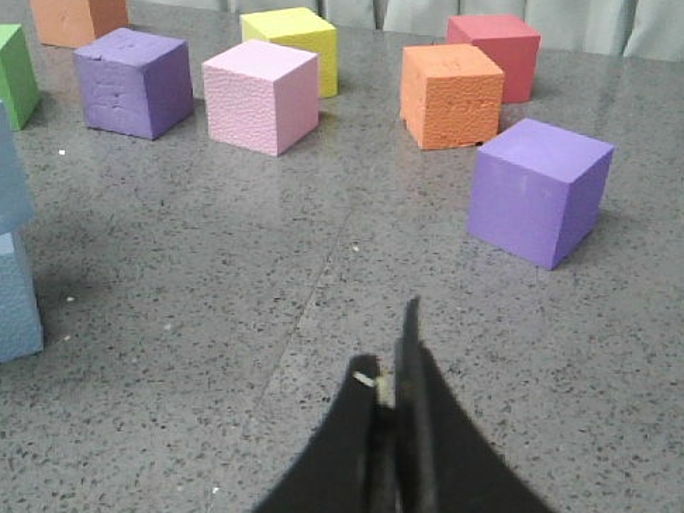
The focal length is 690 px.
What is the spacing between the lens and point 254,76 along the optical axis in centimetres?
47.7

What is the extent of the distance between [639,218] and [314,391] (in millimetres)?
257

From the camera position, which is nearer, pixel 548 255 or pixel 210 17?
pixel 548 255

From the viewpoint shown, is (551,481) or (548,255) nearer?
(551,481)

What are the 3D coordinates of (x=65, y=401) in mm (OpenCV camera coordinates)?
(-123, 64, 324)

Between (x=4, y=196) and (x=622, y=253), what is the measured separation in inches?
13.22

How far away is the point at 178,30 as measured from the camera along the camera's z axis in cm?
72.7

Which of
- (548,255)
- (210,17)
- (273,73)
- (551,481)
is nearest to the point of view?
(551,481)

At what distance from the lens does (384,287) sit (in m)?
0.388

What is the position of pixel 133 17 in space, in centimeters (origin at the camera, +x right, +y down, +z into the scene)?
(-22.7, -26.1, 75.9)

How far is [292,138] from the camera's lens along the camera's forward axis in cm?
51.8

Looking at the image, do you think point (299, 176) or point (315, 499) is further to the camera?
point (299, 176)

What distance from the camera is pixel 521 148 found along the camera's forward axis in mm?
397

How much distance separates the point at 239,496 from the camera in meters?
0.284

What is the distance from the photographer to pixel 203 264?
404 mm

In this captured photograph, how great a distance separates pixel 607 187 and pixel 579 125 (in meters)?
0.100

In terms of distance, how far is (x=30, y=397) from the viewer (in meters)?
0.326

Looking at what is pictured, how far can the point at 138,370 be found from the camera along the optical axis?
1.111ft

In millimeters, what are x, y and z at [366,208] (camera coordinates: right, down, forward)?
(16, -31, 453)

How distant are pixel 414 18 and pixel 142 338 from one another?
510 millimetres

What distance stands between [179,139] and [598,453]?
1.209 feet

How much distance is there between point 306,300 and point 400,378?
27.6cm

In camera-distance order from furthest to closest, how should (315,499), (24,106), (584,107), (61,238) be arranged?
(584,107) > (24,106) > (61,238) > (315,499)
